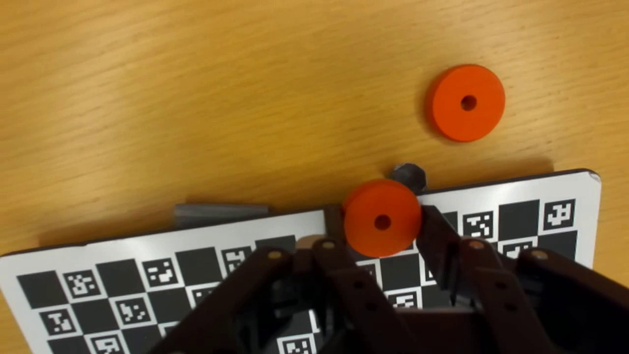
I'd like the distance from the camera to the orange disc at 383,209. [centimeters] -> The orange disc at 383,209 has a depth from the camera of 16.1 cm.
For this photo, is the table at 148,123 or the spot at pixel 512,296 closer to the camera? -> The table at 148,123 and the spot at pixel 512,296 differ in depth, and the closer of them is the spot at pixel 512,296.
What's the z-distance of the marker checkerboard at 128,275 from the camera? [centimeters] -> Looking through the camera, the marker checkerboard at 128,275 is about 18.1 cm away.
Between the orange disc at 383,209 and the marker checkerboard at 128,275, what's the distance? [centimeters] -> As the crow flies, the orange disc at 383,209 to the marker checkerboard at 128,275 is 13.0 cm.
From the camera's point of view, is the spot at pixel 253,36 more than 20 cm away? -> no
